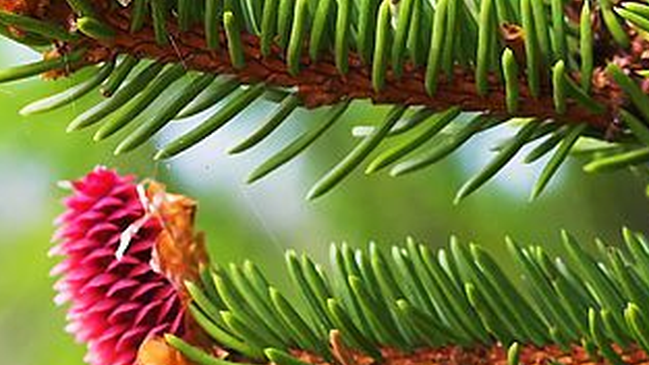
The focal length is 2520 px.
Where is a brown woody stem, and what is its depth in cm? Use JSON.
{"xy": [347, 79], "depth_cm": 28.0}
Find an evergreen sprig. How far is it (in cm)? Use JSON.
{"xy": [320, 48], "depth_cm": 27.9}
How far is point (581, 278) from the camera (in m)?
0.285
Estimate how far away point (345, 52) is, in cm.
27.8
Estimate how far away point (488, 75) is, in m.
0.279
